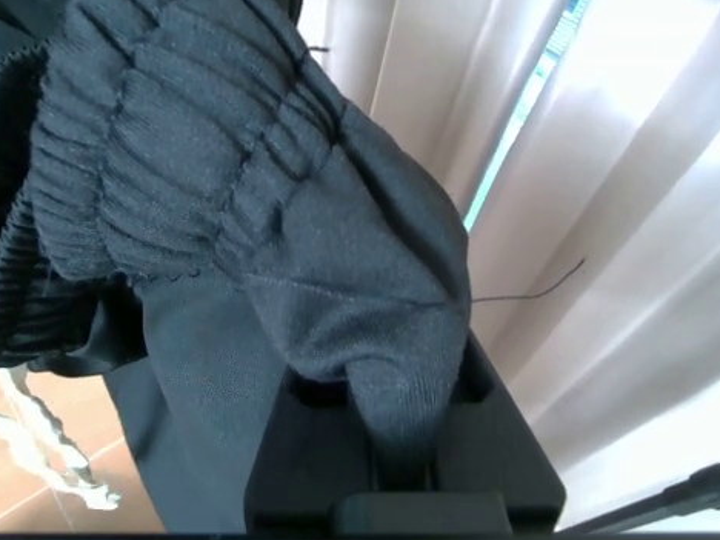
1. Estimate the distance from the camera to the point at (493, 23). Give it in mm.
Roughly 651 mm from the viewpoint.
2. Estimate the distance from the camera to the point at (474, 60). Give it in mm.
Roughly 715 mm from the viewpoint.
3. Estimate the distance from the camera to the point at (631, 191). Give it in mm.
Roughly 613 mm from the viewpoint.
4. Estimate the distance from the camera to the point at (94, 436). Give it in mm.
Roughly 1170 mm from the viewpoint.
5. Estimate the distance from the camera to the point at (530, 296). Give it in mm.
Roughly 863 mm from the viewpoint.
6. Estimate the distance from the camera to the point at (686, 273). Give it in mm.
Roughly 656 mm from the viewpoint.
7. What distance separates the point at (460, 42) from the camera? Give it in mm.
The point at (460, 42) sits about 711 mm away.
